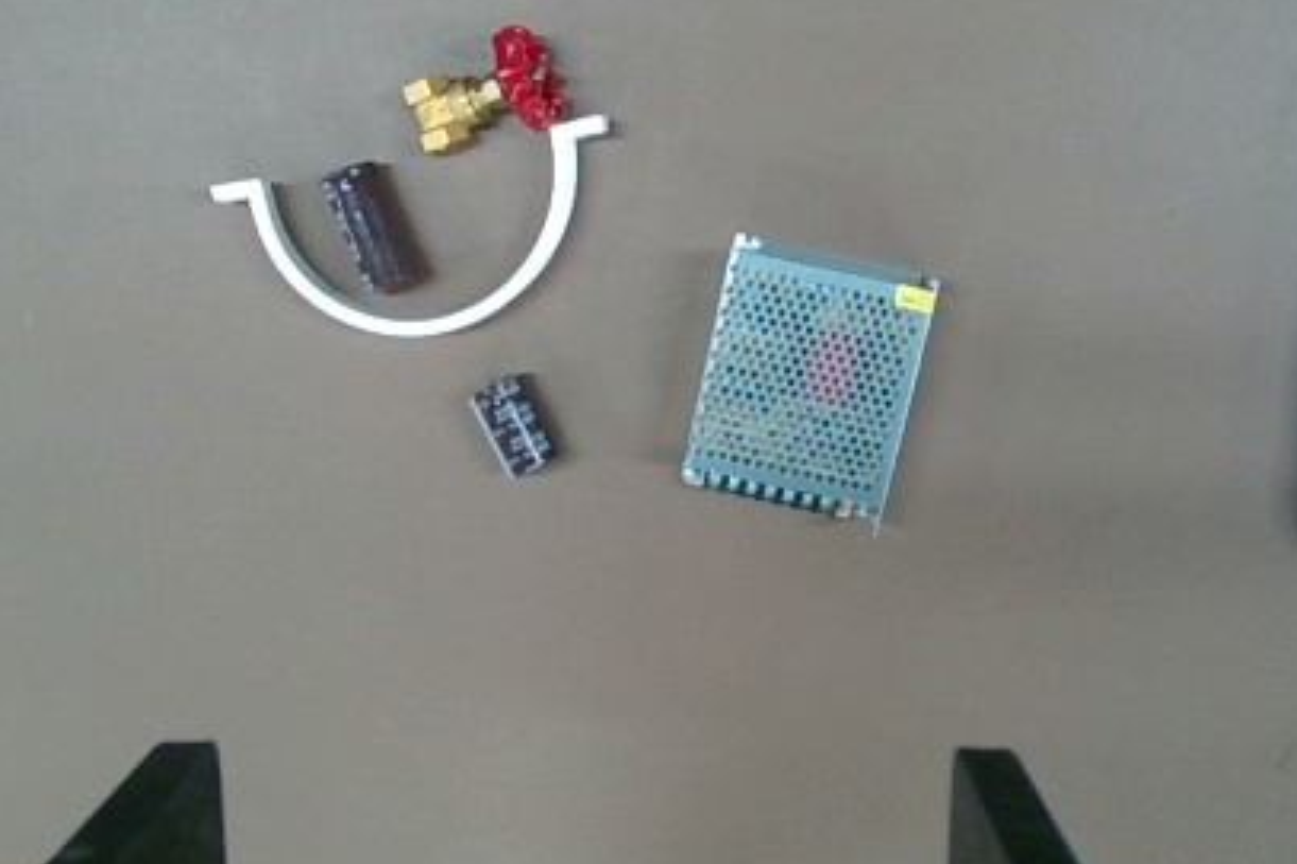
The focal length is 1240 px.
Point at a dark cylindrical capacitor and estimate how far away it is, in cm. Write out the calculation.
Location: (358, 192)
Opposite edges: (348, 166), (397, 287)
Size in the image = √((397 - 348)² + (287 - 166)²) = 131 px
Physical size ≈ 6.4 cm
Distance = focal length × physical size / size in the image = 1240 × 6.4 / 131 = 60.6 cm
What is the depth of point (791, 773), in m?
0.665
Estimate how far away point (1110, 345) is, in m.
0.628
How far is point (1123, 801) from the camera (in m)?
0.661
